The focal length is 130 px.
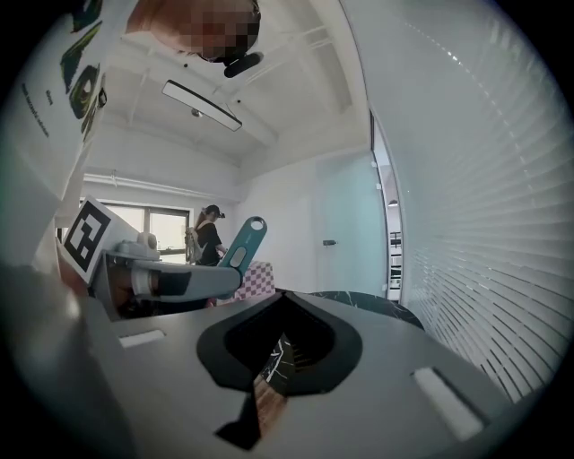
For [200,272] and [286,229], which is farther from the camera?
[286,229]

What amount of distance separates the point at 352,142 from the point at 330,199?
3.656 ft

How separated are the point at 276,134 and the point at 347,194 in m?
2.280

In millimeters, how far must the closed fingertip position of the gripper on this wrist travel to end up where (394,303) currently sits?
867

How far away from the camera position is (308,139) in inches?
95.98

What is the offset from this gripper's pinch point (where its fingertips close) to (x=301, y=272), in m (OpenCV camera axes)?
(0.259, 0.766, 2.182)

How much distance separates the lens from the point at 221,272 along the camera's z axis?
0.114m

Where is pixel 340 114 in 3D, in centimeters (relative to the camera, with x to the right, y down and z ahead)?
(104.3, -221.1, 211.6)

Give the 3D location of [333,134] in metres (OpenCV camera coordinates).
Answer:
(0.857, -1.731, 2.179)

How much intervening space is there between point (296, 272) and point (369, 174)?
2031 mm

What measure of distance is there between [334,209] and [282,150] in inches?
70.80

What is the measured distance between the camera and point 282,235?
8.360ft

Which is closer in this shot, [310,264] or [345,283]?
[345,283]

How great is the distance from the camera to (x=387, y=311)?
21.01 inches

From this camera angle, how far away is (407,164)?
591 millimetres

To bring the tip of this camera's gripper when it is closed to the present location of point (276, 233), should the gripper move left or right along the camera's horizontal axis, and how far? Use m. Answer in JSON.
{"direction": "left", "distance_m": 0.202}

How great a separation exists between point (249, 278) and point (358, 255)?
1547mm

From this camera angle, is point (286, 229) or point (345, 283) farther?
point (286, 229)

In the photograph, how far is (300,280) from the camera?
90.16 inches

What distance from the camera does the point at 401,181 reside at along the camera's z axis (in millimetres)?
757

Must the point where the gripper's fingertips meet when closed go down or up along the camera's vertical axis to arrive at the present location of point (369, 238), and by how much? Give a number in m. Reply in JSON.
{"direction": "down", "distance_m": 0.116}

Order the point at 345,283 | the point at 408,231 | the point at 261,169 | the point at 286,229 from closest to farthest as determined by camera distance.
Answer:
the point at 408,231
the point at 345,283
the point at 286,229
the point at 261,169

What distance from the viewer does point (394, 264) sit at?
1.850m

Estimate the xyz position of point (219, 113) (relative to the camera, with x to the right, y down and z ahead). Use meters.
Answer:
(-0.949, -1.576, 1.441)

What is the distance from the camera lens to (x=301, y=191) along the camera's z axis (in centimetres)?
237.4

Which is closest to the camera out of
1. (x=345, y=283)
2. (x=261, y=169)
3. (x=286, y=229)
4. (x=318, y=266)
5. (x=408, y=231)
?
(x=408, y=231)

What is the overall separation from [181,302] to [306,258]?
225.7 cm
